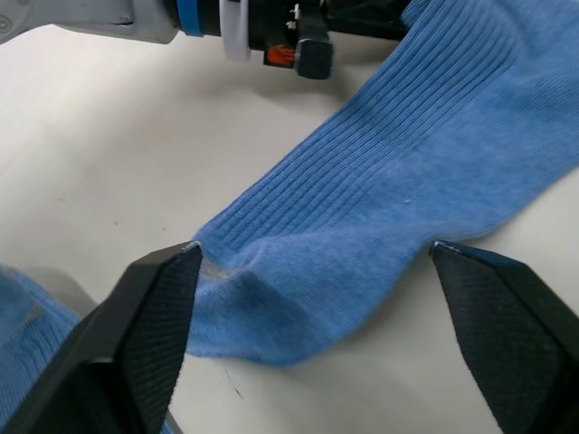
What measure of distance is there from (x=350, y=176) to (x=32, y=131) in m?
0.221

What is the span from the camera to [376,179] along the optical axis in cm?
13.6

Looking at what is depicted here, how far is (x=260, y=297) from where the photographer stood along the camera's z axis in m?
0.110

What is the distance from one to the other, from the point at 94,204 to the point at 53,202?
0.098 ft

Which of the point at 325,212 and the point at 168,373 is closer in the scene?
the point at 168,373

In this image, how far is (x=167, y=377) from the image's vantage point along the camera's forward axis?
0.241 feet

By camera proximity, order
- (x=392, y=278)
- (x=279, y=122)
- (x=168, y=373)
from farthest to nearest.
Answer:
1. (x=279, y=122)
2. (x=392, y=278)
3. (x=168, y=373)

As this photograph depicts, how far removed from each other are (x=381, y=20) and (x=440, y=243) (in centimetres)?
10.7

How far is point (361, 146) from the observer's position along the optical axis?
146 mm

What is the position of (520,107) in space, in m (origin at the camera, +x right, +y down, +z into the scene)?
(0.092, -0.042, 0.138)

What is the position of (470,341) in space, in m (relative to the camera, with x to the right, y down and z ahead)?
(0.042, 0.029, 0.081)

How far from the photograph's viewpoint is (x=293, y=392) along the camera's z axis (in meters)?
0.113

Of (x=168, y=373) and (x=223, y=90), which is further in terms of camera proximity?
(x=223, y=90)

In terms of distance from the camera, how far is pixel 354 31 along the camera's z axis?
15.4cm

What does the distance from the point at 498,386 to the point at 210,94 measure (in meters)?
0.187

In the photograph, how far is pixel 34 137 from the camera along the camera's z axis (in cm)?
22.9

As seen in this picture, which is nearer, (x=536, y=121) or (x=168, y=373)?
(x=168, y=373)

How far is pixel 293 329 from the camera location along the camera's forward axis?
0.356 ft

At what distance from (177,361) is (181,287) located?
17mm

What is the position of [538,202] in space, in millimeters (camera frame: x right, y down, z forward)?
(88, -4, 122)

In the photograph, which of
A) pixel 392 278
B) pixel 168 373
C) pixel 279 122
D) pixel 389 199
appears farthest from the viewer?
pixel 279 122

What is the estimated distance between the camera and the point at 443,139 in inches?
5.57
